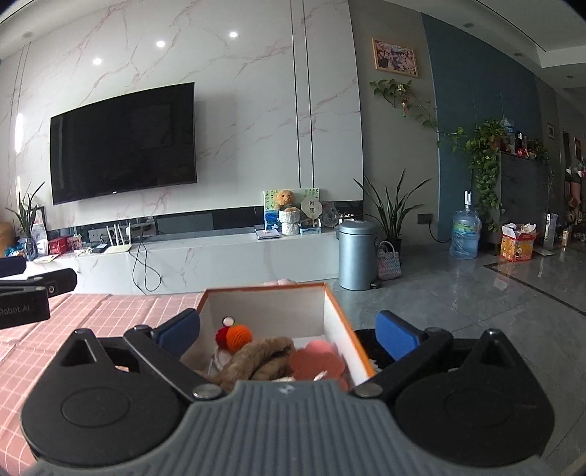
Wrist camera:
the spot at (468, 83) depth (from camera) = 1.81m
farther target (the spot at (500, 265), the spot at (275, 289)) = the spot at (500, 265)
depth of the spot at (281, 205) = 1.75m
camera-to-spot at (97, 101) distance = 1.36m
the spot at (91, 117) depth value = 1.38m
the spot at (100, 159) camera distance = 1.47m
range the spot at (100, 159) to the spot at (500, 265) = 3.06m
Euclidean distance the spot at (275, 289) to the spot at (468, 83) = 2.69m
